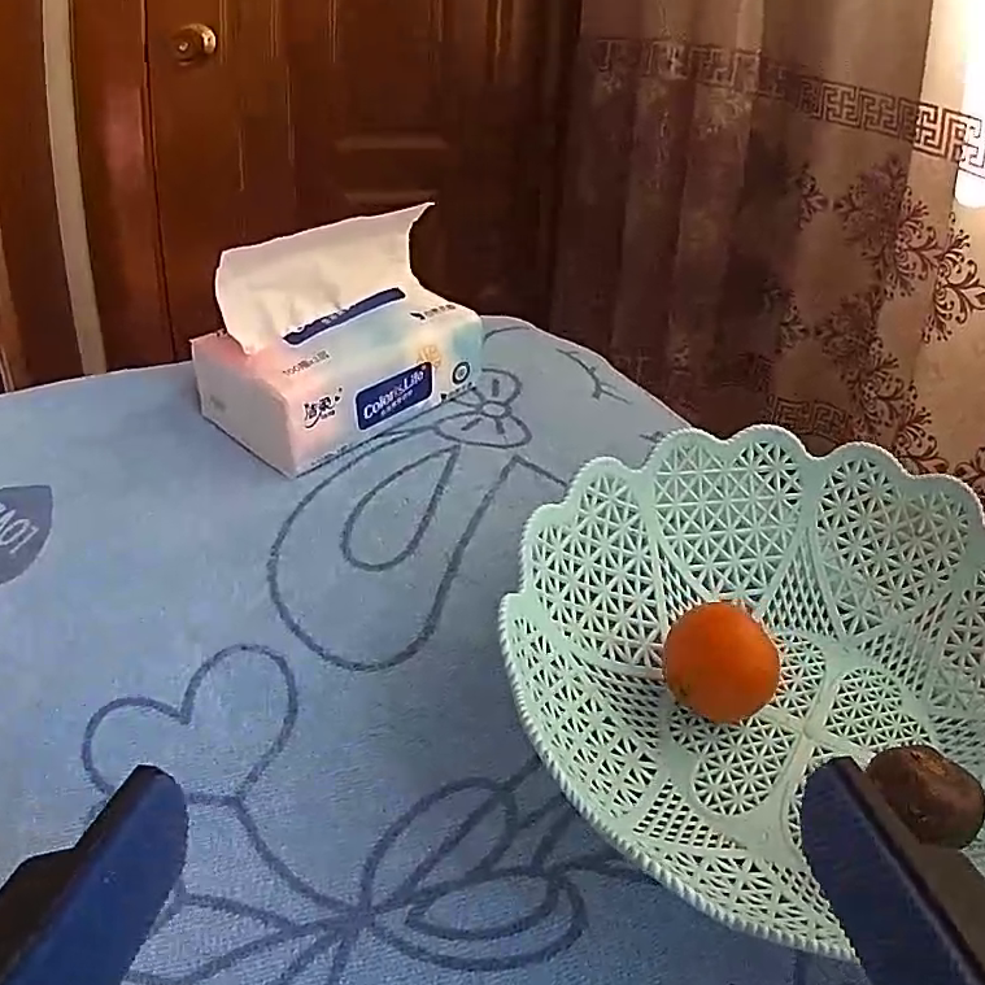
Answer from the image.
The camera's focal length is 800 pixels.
Q1. If a torch held at the camera lights two identical objects, which ends up lit more weakly, the tissue pack or the dark brown round fruit at (x=928, y=793)? Format: JSON
A1. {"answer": "the tissue pack"}

Q2. If a vertical line is drawn on the image halfway between the tissue pack and the dark brown round fruit at (x=928, y=793), is the dark brown round fruit at (x=928, y=793) to its left or right? Format: JSON
A2. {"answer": "right"}

Q3. Which border of the frame, right or left, lies nearest the orange at (x=717, y=659)? Format: JSON
A3. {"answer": "right"}

Q4. If the image centre were the origin and the x-axis pointed right, would the orange at (x=717, y=659)'s x value be negative or positive? Format: JSON
A4. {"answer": "positive"}

Q5. Camera's view: is rightward or leftward the way to push the tissue pack so it ends up touching the dark brown round fruit at (x=928, y=793)? Format: JSON
A5. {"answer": "rightward"}

Q6. Would the lens need a longer focus distance for the tissue pack than for the orange at (x=717, y=659)? Format: JSON
A6. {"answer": "yes"}

